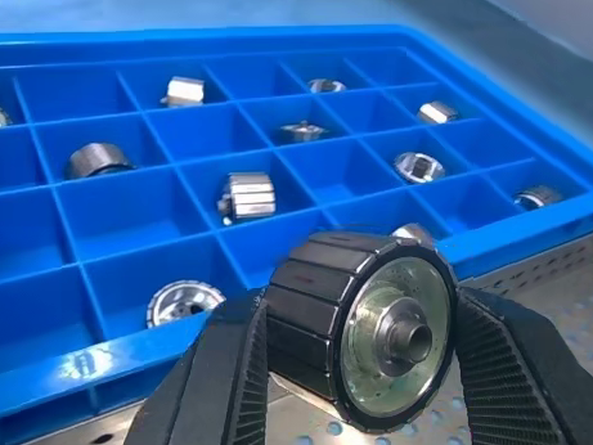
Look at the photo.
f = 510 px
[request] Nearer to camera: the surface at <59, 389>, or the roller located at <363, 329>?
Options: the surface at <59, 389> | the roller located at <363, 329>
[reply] the roller located at <363, 329>
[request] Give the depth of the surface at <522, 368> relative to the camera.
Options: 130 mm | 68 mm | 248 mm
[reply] 68 mm
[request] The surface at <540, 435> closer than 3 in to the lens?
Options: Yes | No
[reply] Yes
